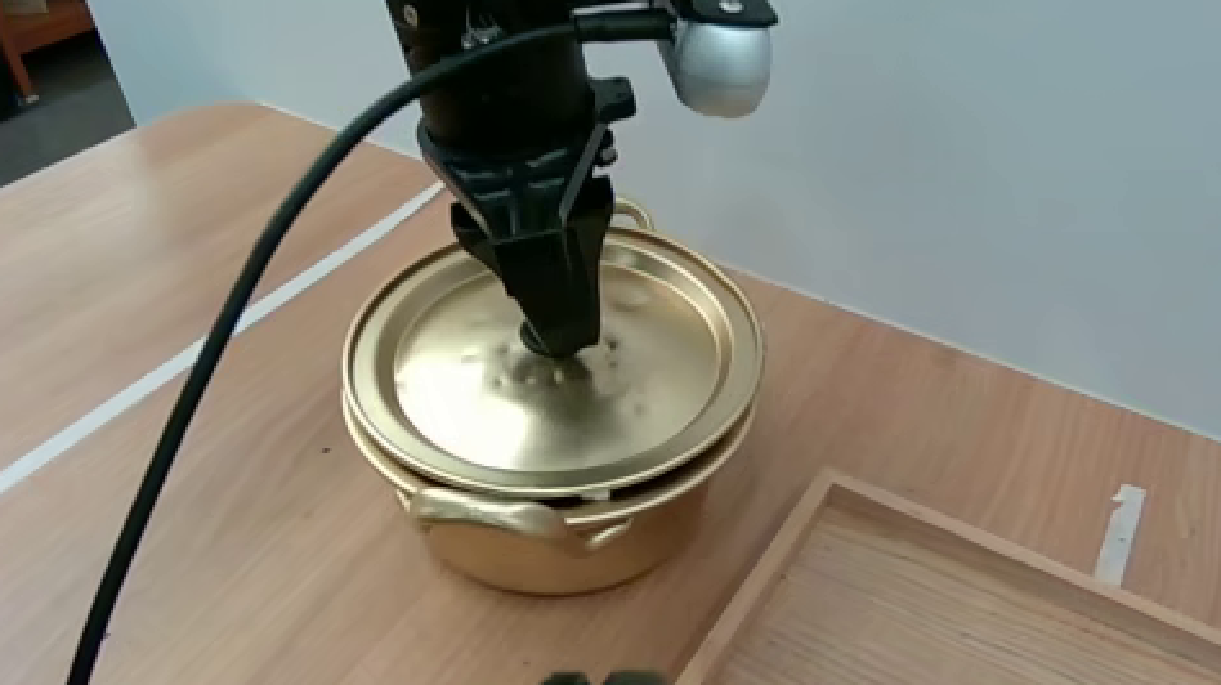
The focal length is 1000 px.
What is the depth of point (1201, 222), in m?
0.449
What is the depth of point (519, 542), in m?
0.366
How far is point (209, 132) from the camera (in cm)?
67.7
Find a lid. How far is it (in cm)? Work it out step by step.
Location: (446, 390)
Edges: (347, 391), (761, 340)
Size in the image = √((761 - 347)² + (391 - 340)²) = 417 px
Actual size ≈ 16.8 cm
Depth = focal length · actual size / size in the image = 1000 · 16.8 / 417 = 40.3 cm
